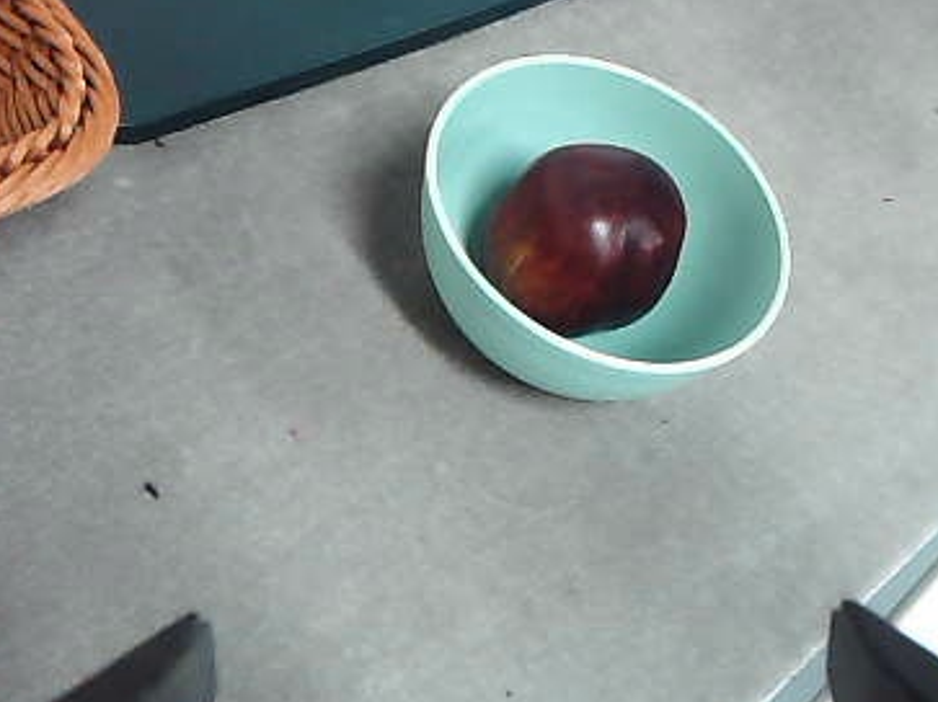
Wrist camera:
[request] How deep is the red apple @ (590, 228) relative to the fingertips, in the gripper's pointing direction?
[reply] approx. 23.6 cm
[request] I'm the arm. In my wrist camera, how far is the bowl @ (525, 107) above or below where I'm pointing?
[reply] up: 1.3 cm
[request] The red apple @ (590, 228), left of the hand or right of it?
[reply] right
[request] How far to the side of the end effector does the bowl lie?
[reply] left: 0.1 cm
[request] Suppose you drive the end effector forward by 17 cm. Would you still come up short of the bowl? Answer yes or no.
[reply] yes
